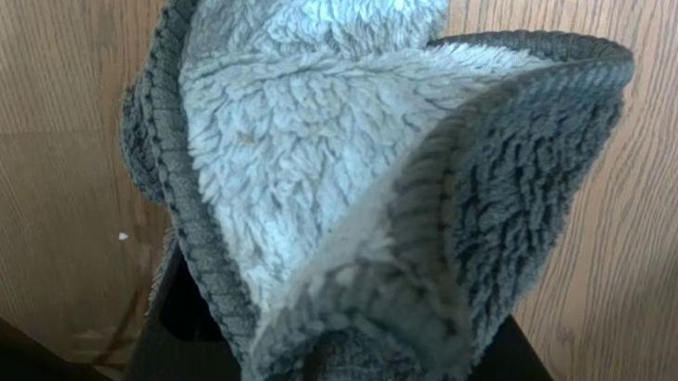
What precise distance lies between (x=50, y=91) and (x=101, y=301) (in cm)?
18.9

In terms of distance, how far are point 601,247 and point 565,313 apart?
7.1 cm

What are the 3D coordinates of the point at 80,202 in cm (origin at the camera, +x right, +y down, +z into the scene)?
(-21.0, 0.9, 46.4)

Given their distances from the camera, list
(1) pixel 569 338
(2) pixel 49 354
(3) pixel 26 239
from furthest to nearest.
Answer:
(1) pixel 569 338
(2) pixel 49 354
(3) pixel 26 239

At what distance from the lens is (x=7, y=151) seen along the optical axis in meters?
0.440

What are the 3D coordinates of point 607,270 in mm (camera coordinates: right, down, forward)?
(229, 68, 551)

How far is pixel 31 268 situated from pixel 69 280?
0.109 ft

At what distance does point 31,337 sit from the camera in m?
0.512

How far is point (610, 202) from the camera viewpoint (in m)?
0.522

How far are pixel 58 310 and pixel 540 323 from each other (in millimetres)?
431

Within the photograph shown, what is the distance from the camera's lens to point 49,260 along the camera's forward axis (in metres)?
0.483

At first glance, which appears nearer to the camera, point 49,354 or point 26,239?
point 26,239

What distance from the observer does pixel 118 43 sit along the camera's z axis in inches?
16.44

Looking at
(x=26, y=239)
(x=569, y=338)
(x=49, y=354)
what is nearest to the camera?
(x=26, y=239)

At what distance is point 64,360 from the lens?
0.521m

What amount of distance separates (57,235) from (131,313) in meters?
0.095

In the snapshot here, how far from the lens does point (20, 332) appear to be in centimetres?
51.0

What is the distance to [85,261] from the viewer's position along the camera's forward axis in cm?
48.7

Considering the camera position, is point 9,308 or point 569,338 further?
point 569,338

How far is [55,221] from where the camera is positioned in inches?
18.45

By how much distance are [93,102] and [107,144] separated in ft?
0.116

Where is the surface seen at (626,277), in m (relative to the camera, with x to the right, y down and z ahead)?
(0.248, 0.075, 0.557)
